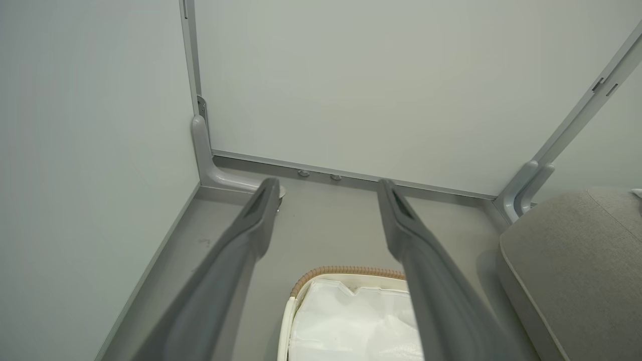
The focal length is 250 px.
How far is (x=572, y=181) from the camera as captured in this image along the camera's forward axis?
30.98 inches

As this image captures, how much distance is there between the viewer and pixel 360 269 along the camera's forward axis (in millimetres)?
430

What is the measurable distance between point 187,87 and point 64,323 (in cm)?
39.3

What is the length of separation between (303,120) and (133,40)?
0.403m

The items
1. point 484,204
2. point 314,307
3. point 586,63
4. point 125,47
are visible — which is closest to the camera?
point 125,47

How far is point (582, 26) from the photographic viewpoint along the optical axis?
0.504 meters

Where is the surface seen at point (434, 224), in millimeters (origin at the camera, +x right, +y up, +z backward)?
(356, -170, -770)

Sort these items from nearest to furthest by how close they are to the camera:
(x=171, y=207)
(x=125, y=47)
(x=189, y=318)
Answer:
(x=189, y=318) < (x=125, y=47) < (x=171, y=207)

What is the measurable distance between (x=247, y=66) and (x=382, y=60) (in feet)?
1.028

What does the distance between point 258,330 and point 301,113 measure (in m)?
0.499

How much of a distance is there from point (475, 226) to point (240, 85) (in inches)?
33.17

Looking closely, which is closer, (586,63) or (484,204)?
(586,63)

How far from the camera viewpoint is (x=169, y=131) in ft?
1.396

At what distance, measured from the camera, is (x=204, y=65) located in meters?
0.561

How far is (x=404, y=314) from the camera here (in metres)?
0.461

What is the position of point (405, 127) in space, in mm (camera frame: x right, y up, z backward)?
(227, 121, -664)

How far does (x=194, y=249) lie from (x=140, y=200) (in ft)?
0.748

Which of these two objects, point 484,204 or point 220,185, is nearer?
point 220,185

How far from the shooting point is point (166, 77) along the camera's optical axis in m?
0.386

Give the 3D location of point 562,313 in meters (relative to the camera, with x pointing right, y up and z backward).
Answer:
(0.447, -0.265, -0.423)

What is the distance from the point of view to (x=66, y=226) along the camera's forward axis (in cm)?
24.7

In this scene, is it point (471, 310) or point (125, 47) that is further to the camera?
point (125, 47)

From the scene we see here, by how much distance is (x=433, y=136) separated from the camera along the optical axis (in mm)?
682
